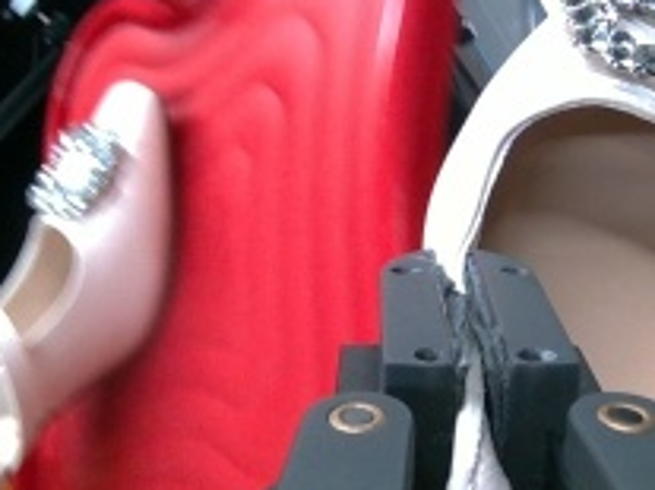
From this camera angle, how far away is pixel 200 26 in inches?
12.48

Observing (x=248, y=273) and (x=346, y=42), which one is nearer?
(x=346, y=42)

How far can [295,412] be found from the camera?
0.229 m

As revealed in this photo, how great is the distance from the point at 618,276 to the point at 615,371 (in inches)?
0.92

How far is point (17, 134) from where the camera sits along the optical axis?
1.297m

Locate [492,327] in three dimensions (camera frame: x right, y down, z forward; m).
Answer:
(0.022, 0.011, 0.088)

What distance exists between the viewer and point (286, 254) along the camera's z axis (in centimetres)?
24.4

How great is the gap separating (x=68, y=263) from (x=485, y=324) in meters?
0.279

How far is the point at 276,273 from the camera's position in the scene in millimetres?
246

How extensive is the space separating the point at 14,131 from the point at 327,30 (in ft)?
3.914

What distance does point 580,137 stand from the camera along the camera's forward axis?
162 millimetres

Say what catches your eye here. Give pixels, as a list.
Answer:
- shoe [23,320]

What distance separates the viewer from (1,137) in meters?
1.277

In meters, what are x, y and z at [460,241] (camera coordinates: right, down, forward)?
(0.025, -0.001, 0.125)

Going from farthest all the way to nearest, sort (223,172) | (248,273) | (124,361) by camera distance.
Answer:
(124,361), (223,172), (248,273)

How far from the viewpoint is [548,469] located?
0.079 m

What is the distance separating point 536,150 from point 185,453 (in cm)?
18.7

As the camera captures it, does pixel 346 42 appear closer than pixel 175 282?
Yes
